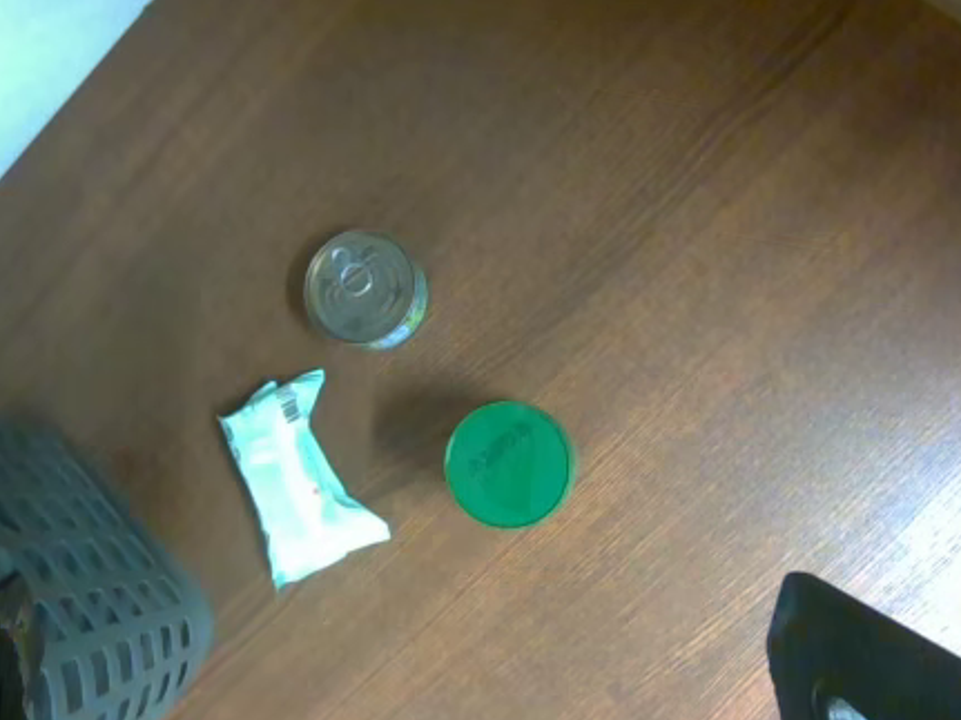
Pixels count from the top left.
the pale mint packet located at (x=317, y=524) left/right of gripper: left
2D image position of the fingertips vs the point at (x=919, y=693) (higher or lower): higher
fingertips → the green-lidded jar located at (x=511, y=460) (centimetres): 28.6
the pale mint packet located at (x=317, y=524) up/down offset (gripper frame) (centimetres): down: 21.8
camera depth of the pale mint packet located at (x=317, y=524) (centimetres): 45.2
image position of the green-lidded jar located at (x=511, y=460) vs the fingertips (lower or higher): higher
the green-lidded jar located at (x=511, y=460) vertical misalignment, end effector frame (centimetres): down: 13.8
